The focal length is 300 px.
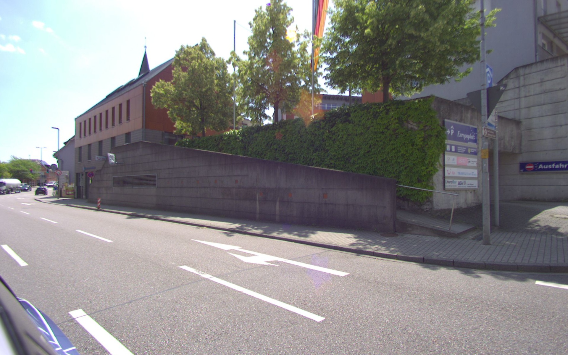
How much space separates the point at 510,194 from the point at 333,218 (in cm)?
1028

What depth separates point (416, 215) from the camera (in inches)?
377

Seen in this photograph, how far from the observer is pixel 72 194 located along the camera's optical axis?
3917 centimetres

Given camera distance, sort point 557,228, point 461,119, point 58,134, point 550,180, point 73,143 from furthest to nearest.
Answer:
point 73,143
point 58,134
point 550,180
point 461,119
point 557,228

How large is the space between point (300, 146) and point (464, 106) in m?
6.39

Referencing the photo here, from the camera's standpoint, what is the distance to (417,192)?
974 cm

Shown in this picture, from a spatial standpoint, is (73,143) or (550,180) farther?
(73,143)

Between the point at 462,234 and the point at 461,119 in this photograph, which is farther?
the point at 461,119

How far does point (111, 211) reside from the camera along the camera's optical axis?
719 inches

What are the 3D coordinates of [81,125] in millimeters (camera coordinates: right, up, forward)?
(-23575, 5880, 35202)

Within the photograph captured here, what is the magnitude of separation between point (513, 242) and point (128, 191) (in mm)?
20671

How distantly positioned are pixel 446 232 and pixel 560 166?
9.38 meters

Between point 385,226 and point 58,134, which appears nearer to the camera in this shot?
point 385,226

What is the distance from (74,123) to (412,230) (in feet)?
135

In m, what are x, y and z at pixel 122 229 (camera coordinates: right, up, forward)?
(-5.66, -1.85, 10.62)

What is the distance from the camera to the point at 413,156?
388 inches

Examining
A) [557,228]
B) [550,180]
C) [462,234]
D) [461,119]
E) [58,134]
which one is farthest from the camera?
[58,134]

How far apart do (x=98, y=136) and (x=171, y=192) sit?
19.9 metres

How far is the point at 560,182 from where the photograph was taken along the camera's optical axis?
41.1 feet

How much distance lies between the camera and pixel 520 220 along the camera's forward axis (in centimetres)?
900

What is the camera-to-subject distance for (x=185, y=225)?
11.7 meters

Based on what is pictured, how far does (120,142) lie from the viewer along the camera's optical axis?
87.7ft

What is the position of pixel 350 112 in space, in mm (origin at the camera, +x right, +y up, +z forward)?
(2731, 2396, 11342)
